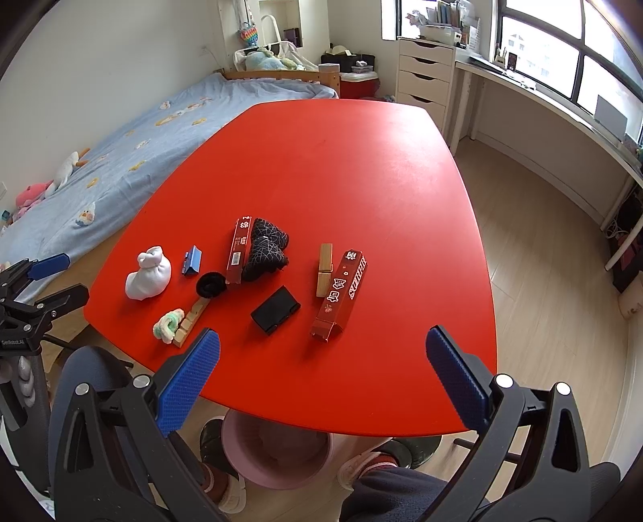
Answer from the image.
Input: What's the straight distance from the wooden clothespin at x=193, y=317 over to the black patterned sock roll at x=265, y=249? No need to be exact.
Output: around 10 cm
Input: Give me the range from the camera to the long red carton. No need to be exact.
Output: around 21 cm
